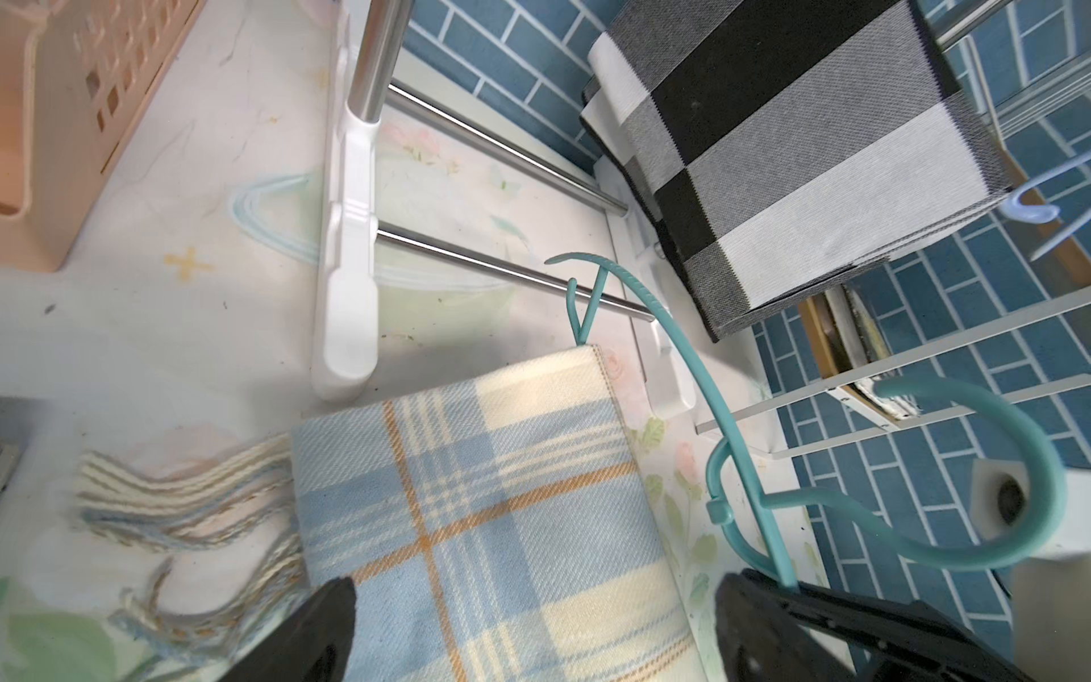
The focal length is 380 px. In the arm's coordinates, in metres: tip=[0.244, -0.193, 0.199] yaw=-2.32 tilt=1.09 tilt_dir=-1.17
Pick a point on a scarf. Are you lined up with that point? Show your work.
Scarf: at (473, 489)
Where the gripper would land if lowered straight down: (377, 578)
Gap right in the image: about 0.037 m
Gap up in the image: about 0.039 m
Image right, in the arm's axes = (cos(yaw), sin(yaw)) = (cos(-2.32), sin(-2.32)) = (-0.681, -0.732)
Image up, in the arm's axes = (-sin(yaw), cos(yaw)) = (0.732, -0.681)
Move = gap right * image right + gap up * image up = 0.037 * (-0.681, -0.732) + 0.039 * (0.732, -0.681) = (0.003, -0.054) m
Goal = tip + move = (0.244, -0.193) + (0.003, -0.054) = (0.247, -0.247) m
Distance to move = sqrt(0.003^2 + (-0.054)^2) = 0.054 m
Lined up (within 0.02 m)? 0.054 >= 0.02, so no
